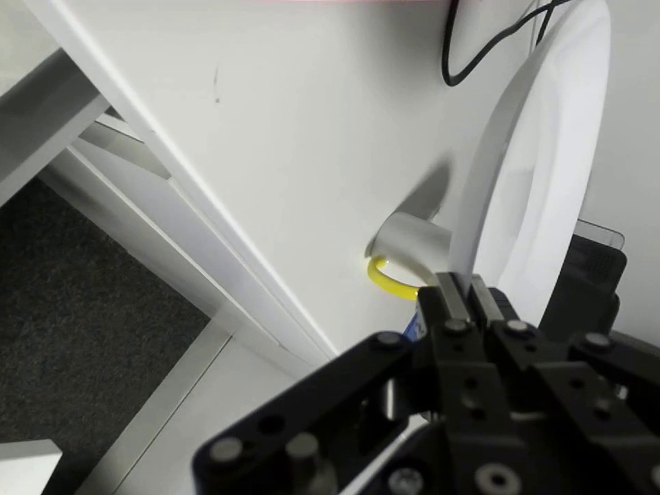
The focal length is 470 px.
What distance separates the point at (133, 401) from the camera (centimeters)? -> around 160.4 centimeters
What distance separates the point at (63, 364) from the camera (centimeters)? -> around 134.4 centimeters
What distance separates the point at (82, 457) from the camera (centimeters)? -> around 152.3 centimeters
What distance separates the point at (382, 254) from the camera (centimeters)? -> around 50.2 centimeters
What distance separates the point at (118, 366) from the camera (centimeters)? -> around 149.4 centimeters
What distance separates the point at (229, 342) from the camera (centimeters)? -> around 169.3 centimeters
